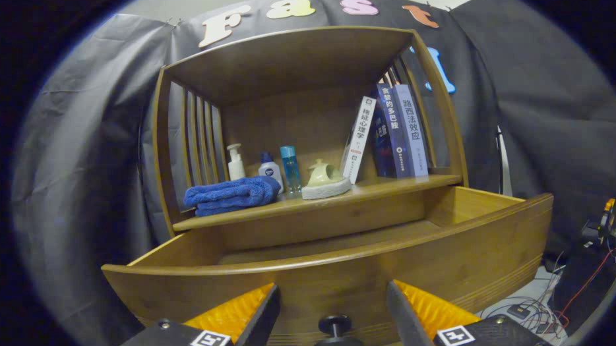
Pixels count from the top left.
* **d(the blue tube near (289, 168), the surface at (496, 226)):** 50 centimetres
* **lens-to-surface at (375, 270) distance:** 14 centimetres
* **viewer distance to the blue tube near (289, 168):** 58 centimetres
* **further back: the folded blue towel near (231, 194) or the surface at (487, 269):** the folded blue towel near (231, 194)
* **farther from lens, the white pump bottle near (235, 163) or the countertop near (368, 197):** the white pump bottle
